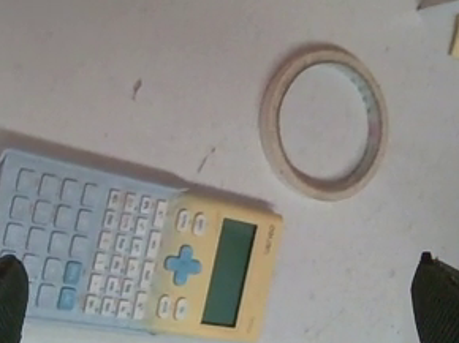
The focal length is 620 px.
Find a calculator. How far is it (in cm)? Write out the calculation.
Pixel: (124, 252)
Opposite edges: (111, 328), (142, 179)
Size in the image = sqrt((142 - 111)^2 + (328 - 179)^2) = 152 px
Actual size ≈ 7.7 cm
Distance = focal length * actual size / size in the image = 620 * 7.7 / 152 = 31.4 cm
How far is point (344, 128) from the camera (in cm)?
39.8
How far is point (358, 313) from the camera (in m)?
0.414
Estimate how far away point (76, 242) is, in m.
0.303
